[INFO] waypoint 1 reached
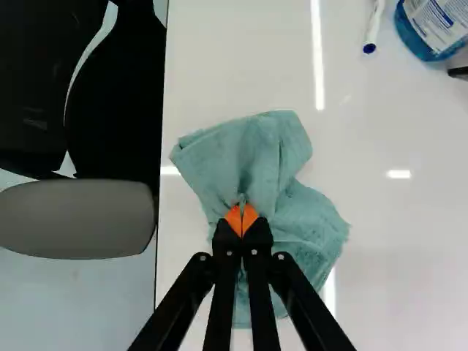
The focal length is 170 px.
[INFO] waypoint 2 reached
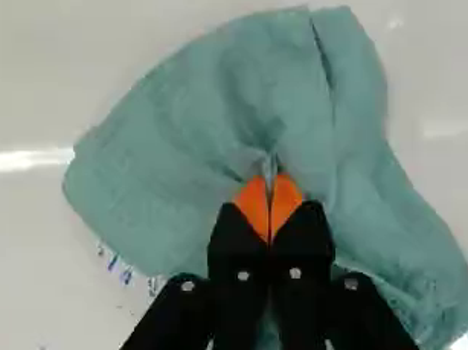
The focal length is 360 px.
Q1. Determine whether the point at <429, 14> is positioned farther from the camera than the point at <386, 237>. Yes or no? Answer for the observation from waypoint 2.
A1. Yes.

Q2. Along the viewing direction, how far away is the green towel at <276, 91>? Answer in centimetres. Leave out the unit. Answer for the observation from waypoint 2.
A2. 20.2

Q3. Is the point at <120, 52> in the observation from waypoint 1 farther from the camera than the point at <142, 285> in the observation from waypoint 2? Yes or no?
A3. Yes.

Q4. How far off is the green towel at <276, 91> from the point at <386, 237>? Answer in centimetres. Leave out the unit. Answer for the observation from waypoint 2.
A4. 9.9

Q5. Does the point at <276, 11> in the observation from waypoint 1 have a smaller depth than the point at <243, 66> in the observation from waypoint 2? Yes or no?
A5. No.

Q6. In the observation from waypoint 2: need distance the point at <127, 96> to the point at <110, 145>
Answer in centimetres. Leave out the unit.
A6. 3.1

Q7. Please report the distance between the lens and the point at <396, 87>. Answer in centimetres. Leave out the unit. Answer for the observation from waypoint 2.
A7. 22.2

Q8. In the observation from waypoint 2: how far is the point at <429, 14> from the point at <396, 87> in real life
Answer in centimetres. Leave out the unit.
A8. 5.7

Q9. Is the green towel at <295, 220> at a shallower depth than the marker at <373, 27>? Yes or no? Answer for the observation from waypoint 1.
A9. Yes.

